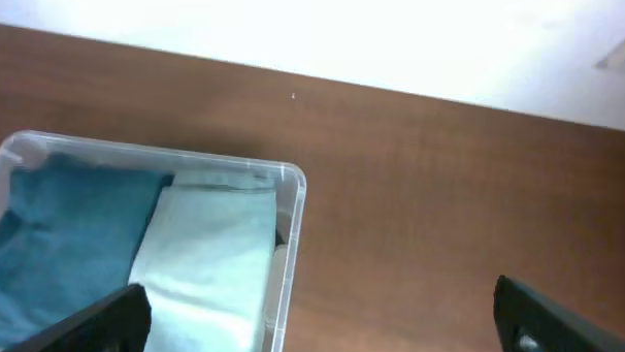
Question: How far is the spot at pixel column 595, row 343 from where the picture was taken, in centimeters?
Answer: The depth is 6.2cm.

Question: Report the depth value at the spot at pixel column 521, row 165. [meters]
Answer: Roughly 0.584m from the viewpoint.

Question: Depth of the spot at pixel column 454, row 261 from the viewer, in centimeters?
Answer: Its depth is about 51.2cm.

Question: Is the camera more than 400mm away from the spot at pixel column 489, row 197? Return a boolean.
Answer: true

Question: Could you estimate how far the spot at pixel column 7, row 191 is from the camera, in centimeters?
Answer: It's 41.4cm away.

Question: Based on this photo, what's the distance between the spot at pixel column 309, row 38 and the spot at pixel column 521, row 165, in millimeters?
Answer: Best guess: 427mm.

